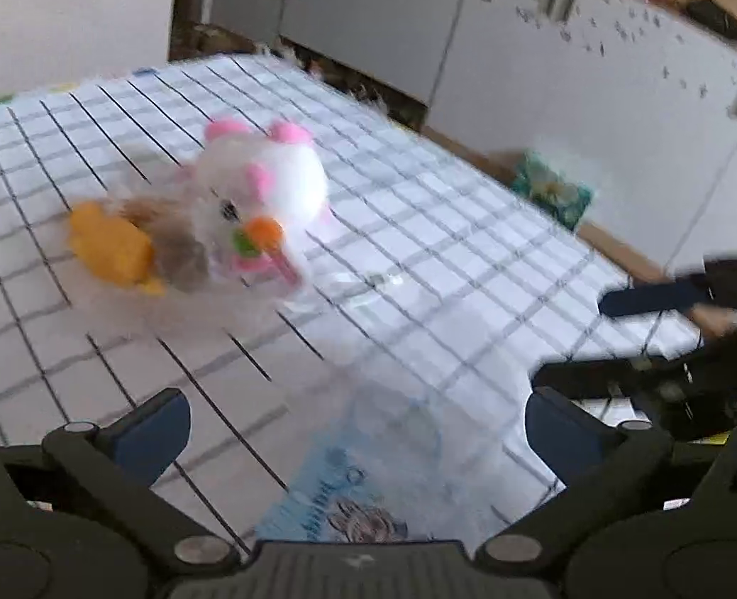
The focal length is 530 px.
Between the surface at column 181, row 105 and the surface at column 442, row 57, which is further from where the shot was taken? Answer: the surface at column 442, row 57
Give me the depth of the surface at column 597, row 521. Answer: roughly 66 mm
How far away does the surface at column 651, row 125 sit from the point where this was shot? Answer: roughly 1688 mm
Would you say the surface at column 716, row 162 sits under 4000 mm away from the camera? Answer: yes
